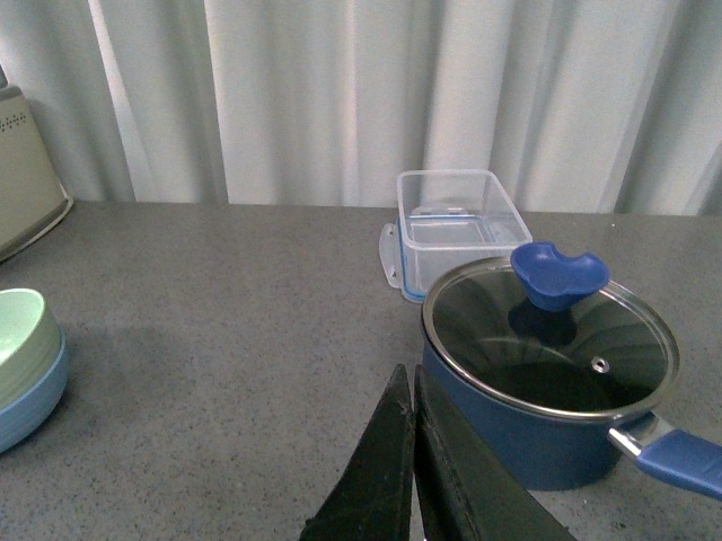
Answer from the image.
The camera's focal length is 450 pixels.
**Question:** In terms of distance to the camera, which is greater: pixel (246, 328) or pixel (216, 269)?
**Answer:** pixel (216, 269)

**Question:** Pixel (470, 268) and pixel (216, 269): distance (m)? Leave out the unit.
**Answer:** 0.318

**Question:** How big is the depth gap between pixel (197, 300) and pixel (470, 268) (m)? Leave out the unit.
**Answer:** 0.122

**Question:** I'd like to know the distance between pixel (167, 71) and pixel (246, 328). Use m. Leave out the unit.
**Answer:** 0.391

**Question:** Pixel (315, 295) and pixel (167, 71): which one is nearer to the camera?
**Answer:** pixel (315, 295)

